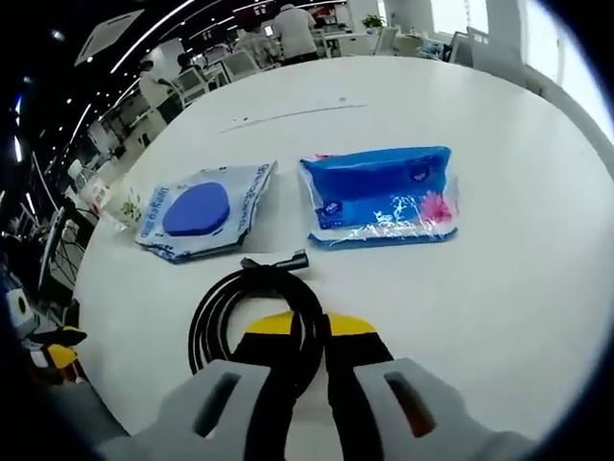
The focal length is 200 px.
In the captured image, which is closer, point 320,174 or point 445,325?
point 445,325

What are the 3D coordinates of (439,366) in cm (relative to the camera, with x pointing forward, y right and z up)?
(9.1, 8.7, -9.3)

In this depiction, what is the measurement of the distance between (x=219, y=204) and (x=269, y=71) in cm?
79.3

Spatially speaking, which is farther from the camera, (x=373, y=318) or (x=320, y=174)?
(x=320, y=174)

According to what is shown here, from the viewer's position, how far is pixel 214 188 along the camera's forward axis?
0.222 meters

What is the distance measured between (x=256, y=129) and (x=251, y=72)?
208.2cm

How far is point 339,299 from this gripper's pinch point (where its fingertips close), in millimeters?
14

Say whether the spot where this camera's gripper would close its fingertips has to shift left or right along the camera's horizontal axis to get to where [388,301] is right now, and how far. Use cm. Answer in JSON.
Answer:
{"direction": "right", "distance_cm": 4.3}

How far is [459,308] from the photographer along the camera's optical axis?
0.358 feet

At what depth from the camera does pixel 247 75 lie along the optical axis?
1.700 m

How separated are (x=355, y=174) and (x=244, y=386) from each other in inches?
6.08

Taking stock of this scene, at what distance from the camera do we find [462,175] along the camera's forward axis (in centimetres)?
17.2

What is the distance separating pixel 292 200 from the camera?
200mm

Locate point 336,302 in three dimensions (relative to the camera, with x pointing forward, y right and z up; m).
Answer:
(0.137, 0.018, -0.053)

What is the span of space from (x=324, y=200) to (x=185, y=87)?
9.819ft

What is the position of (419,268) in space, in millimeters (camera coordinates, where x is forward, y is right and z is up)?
(135, 82, -31)

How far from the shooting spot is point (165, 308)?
15.9cm

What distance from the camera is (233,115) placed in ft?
1.299

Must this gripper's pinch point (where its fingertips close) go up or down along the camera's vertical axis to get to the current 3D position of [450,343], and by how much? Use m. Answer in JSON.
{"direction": "down", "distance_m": 0.024}

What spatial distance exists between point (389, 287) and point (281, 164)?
182mm

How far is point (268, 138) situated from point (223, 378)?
0.301 meters

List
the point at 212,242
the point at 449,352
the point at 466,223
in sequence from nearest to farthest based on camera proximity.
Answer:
the point at 449,352, the point at 466,223, the point at 212,242

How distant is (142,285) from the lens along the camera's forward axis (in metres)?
0.182

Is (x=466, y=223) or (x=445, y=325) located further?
(x=466, y=223)

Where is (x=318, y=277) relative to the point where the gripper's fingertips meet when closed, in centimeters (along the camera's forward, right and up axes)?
(2.3, -0.6, 1.8)

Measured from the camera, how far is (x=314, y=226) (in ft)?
0.570

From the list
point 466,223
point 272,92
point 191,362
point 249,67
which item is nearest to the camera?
point 191,362
